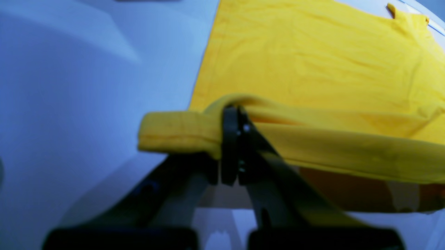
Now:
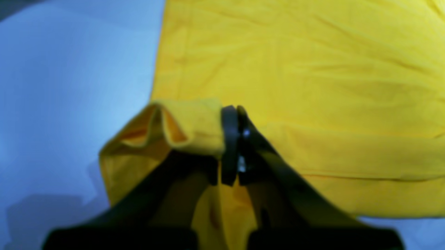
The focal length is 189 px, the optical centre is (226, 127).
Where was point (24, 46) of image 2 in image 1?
[160, 20]
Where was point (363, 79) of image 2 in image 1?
[334, 67]
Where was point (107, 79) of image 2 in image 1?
[195, 40]
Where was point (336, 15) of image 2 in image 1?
[320, 34]
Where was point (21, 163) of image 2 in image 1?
[152, 65]
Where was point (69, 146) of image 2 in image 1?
[174, 64]
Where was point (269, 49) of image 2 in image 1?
[279, 43]
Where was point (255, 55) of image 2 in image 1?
[271, 44]
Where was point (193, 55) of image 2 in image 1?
[238, 38]
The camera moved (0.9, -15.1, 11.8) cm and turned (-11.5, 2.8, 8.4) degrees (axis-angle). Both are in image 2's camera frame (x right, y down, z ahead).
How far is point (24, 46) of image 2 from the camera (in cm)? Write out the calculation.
In image 1: (160, 20)
Lens distortion: too large to triangulate
Depth by eye: about 14.6 cm
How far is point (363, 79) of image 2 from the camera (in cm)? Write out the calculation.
In image 1: (334, 67)
Lens distortion: small
Corrected for the turn = (334, 67) rotated by (11.5, -2.8, -8.4) degrees = (319, 8)
Parallax in y = 8 - 79 = -71 px
Pixels from centre = 8 - 127 = -119 px
Depth = (focal length * move down - pixels from centre * move ahead) / parallax = (189 * (-15.1) - (-119) * 11.8) / (-71) = (-2853.9 - (-1404.2)) / (-71) = -1449.7 / (-71) = 20.4 cm
